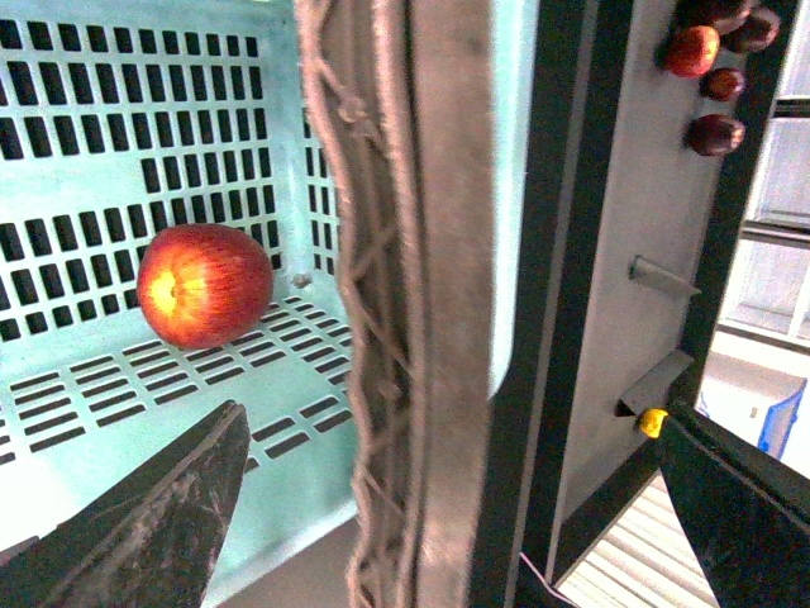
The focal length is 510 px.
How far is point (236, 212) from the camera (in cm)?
36.6
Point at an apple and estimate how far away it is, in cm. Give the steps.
Position in the image: (204, 285)
Endpoints: (137, 287), (272, 287)
Apparent size = 272 − 137 = 135 px
Actual size ≈ 8.2 cm
Depth = focal length × actual size ÷ apparent size = 510 × 8.2 ÷ 135 = 31.0 cm
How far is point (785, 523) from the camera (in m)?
0.070
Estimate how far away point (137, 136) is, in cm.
31.2
